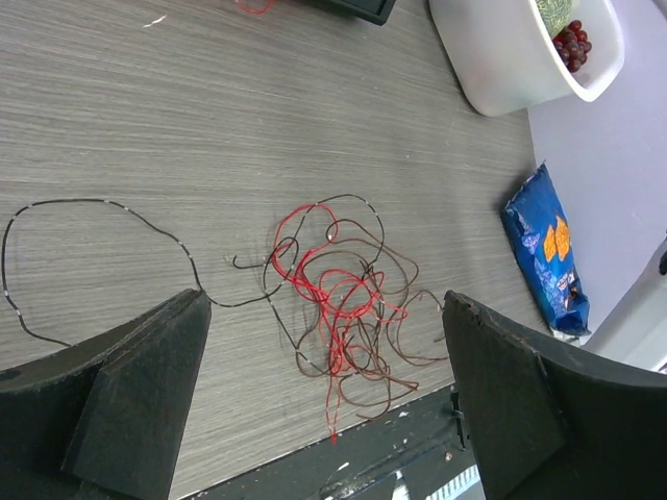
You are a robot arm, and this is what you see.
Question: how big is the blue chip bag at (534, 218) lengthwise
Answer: Maybe 26.6 cm.

